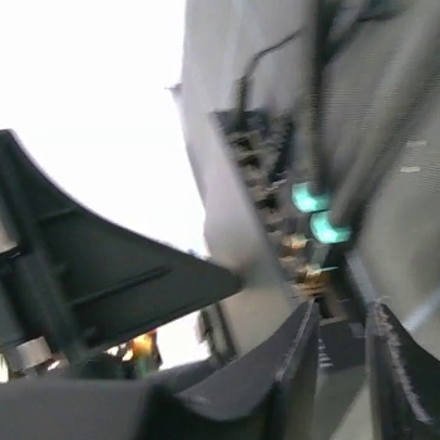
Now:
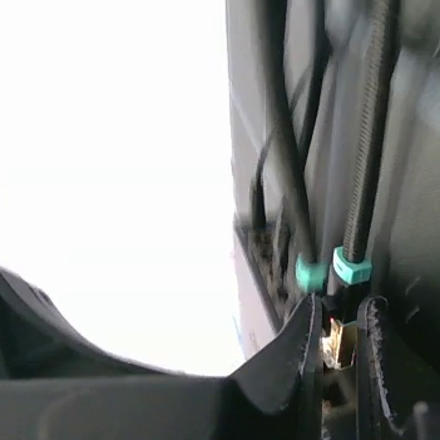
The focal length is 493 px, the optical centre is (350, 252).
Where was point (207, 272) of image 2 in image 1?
[144, 108]
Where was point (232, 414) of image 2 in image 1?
on the gripper
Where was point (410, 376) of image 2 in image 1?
on the gripper
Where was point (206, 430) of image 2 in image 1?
on the gripper
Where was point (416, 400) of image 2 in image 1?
on the gripper
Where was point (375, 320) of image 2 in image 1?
on the gripper
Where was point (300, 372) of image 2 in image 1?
on the gripper
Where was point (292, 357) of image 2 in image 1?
on the gripper
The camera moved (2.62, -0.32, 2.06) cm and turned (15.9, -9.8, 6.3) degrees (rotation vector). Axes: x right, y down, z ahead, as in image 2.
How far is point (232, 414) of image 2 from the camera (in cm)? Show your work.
In image 1: it moves with the camera, so can't triangulate
Depth: about 3.9 cm
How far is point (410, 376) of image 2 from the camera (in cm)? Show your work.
In image 1: it moves with the camera, so can't triangulate
Depth: about 8.7 cm
